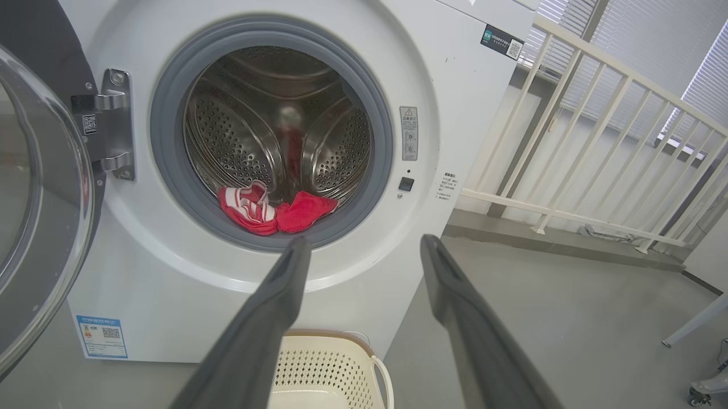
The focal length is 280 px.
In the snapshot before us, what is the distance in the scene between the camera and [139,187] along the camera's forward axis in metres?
0.388

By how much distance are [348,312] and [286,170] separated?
443 millimetres

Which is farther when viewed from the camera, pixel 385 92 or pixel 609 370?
pixel 609 370

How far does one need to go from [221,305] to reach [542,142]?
1.852 meters

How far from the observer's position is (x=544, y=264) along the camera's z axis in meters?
1.547

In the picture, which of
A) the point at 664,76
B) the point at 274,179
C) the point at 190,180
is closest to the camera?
the point at 190,180

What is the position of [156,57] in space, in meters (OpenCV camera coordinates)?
(-0.257, -0.199, 0.323)

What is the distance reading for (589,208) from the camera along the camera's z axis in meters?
1.844

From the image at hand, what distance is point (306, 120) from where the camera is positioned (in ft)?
2.413

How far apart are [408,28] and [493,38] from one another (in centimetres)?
12.4

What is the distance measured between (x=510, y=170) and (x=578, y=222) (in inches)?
27.72

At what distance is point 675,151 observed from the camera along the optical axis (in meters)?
1.689

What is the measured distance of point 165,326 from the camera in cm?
49.1

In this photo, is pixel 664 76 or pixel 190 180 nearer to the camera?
pixel 190 180

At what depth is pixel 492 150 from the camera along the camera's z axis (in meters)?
1.571

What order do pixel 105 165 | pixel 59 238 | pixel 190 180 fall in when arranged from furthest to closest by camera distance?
pixel 190 180 > pixel 105 165 > pixel 59 238

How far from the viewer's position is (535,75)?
1441 millimetres

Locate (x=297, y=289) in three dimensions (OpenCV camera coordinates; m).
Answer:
(-0.022, 0.023, 0.088)

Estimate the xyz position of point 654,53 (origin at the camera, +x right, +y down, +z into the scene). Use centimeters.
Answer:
(163.8, -95.4, 146.2)

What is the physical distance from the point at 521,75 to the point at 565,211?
0.966 meters

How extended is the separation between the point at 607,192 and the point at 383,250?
2.006 meters

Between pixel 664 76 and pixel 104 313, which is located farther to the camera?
pixel 664 76

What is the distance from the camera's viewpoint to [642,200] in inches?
73.16
